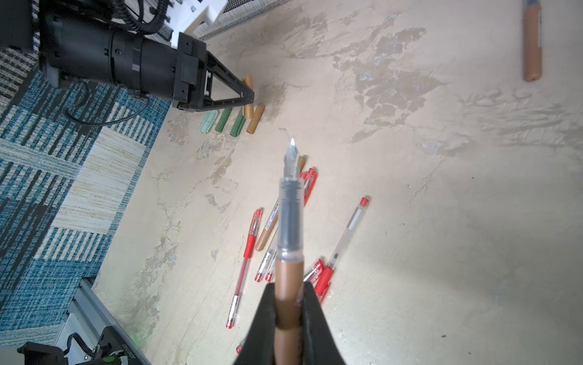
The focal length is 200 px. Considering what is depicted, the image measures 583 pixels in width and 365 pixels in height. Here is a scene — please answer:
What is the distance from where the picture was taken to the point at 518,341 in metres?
0.154

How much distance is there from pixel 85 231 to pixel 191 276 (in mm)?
413

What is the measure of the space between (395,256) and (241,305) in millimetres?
204

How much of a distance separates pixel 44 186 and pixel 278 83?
576 mm

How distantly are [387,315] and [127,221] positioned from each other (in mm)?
590

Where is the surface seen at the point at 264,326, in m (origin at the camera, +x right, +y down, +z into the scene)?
(-0.008, 0.045, 0.068)

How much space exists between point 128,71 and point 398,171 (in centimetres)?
31.1

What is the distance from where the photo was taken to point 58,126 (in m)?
0.478

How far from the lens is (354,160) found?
26.6 cm

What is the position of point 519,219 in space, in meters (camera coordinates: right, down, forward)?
(0.197, 0.031, 0.175)

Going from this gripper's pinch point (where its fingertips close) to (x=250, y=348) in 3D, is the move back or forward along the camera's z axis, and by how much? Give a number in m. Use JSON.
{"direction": "back", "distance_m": 0.034}

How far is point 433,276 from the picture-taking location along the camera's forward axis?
190mm

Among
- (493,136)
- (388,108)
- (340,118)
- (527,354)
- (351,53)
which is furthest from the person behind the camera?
(351,53)

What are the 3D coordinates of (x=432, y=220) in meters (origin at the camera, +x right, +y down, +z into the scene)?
(0.143, 0.037, 0.205)

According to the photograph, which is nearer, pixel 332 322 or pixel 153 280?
pixel 332 322

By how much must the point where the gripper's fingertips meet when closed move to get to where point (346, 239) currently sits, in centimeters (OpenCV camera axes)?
(6.9, 1.5, 14.4)

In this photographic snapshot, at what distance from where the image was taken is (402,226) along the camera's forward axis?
0.706 ft

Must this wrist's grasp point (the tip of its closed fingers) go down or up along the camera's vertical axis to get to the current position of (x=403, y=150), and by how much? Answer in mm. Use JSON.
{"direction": "up", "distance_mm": 83}

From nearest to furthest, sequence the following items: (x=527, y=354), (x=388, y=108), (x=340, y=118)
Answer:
(x=527, y=354) < (x=388, y=108) < (x=340, y=118)

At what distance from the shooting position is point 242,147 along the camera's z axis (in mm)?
384

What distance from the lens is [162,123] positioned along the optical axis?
1.961ft

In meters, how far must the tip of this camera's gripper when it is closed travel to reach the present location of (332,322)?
0.161

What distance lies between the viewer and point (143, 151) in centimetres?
62.4

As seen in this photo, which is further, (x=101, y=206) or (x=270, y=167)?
(x=101, y=206)

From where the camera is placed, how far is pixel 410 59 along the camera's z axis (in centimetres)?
27.2

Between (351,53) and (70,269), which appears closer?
(351,53)

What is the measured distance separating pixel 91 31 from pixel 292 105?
0.252 meters
